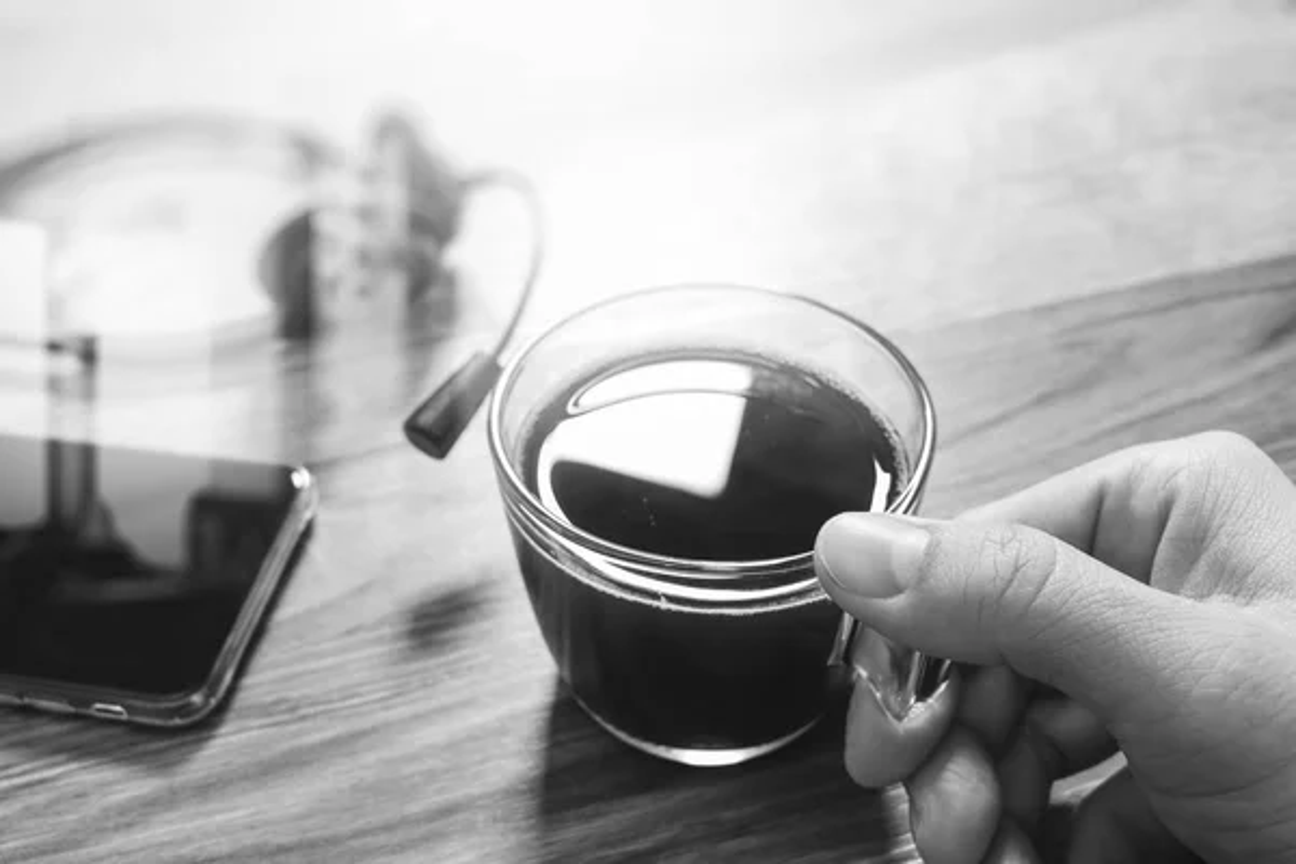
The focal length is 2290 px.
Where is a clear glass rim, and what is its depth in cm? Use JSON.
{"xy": [664, 560], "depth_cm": 39.0}
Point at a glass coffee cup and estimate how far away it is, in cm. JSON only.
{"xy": [705, 510], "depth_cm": 42.5}
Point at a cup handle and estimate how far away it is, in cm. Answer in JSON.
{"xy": [888, 668], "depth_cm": 41.3}
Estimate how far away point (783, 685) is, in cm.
42.0
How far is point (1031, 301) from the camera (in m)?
0.552
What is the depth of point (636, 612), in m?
0.405
